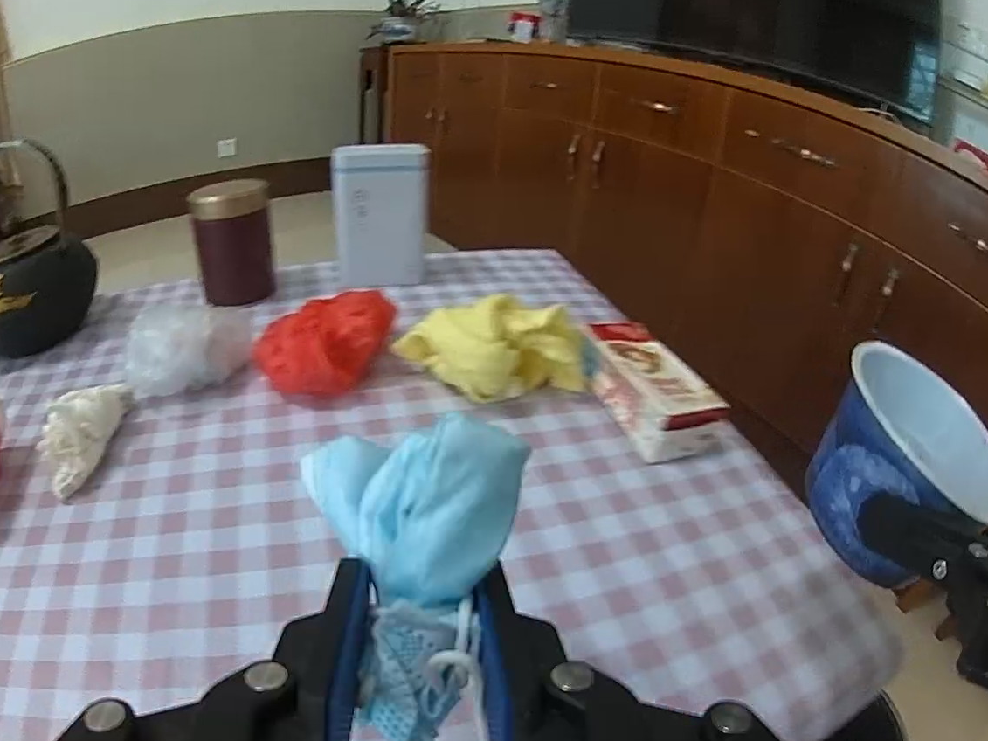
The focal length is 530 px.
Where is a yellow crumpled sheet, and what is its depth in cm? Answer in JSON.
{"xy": [494, 348], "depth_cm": 29.8}
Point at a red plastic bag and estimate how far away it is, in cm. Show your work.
Pixel: (328, 343)
Edge pixels: (305, 303), (355, 388)
Size in pixels = sqrt((355 - 305)**2 + (388 - 303)**2) = 99 px
Real size ~ 6.3 cm
Depth = focal length * real size / size in pixels = 530 * 6.3 / 99 = 33.7 cm
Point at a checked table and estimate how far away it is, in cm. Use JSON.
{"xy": [39, 632], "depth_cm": 19.2}
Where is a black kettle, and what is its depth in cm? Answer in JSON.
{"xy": [26, 291], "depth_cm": 33.8}
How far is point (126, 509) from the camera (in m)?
0.256
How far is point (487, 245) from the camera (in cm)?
166.7
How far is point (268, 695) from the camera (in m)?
0.071
